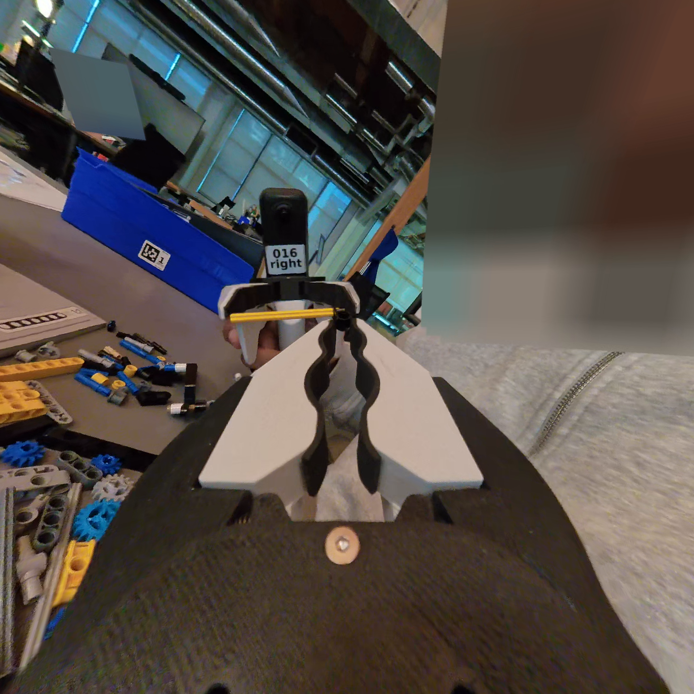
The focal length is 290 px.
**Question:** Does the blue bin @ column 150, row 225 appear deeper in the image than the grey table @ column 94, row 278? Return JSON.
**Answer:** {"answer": true}

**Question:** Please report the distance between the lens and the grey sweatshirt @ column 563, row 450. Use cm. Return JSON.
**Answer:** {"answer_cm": 17.6}

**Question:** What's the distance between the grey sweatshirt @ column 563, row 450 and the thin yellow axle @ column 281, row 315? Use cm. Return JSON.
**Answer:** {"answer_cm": 18.6}

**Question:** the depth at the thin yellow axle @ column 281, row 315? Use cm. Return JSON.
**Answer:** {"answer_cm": 16.2}

